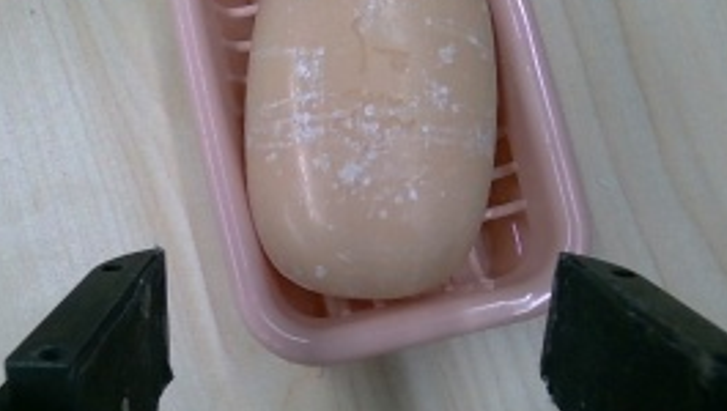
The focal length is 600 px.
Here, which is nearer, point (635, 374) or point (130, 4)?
point (635, 374)

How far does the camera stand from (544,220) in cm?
15.0

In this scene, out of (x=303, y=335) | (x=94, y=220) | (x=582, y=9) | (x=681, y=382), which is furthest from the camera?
(x=582, y=9)

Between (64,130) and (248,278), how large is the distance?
0.082 m

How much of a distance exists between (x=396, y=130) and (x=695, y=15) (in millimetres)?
116

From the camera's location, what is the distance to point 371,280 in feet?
0.437

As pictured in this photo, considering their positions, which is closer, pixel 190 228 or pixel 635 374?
pixel 635 374

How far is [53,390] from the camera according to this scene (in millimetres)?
59

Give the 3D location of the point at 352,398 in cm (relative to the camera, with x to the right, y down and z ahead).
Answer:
(-0.3, 5.4, 16.5)

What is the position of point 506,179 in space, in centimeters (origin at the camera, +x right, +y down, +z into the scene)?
(3.7, -0.7, 16.1)

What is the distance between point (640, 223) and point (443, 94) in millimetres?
83

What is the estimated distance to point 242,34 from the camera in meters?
0.152

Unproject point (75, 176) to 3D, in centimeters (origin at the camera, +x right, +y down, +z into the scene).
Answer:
(-8.5, -0.9, 16.8)

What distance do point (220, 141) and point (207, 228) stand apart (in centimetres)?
3.8

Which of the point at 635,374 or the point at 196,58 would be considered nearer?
the point at 635,374

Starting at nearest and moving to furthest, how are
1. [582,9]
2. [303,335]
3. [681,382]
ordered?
1. [681,382]
2. [303,335]
3. [582,9]

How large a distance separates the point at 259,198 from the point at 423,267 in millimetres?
40

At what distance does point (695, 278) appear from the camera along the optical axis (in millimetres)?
180

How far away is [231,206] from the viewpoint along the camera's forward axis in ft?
0.451

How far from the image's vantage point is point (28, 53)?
6.81 inches

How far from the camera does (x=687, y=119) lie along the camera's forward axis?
0.615 feet

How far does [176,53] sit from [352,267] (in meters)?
0.092

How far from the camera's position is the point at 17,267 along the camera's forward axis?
0.162 m
